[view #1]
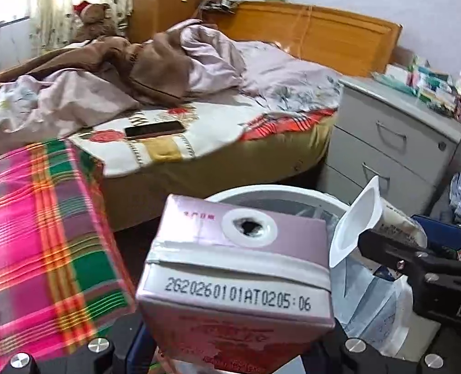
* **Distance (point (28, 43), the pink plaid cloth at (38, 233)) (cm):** 253.0
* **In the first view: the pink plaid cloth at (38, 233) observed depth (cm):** 24.4
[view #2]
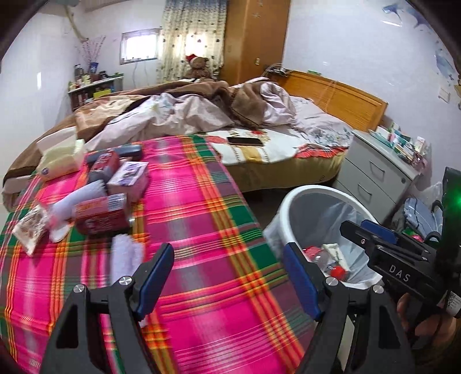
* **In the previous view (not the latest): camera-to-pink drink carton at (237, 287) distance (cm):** 6.6
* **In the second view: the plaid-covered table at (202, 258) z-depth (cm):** 21.1
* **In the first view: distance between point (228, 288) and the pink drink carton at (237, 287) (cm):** 0.2
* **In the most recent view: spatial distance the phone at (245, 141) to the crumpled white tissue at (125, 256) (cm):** 69.3
